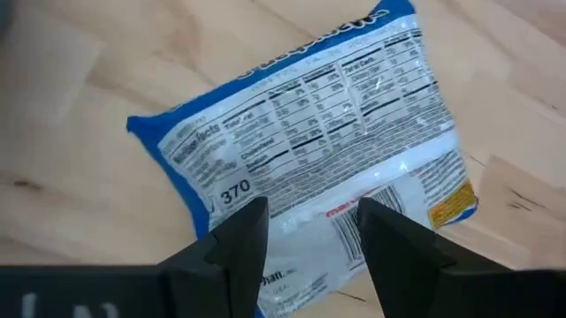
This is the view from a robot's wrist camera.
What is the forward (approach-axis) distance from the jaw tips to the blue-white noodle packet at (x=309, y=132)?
22 mm

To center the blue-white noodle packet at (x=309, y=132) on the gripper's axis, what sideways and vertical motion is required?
left by 2 mm, up by 24 mm

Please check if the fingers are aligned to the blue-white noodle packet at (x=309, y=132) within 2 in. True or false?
true

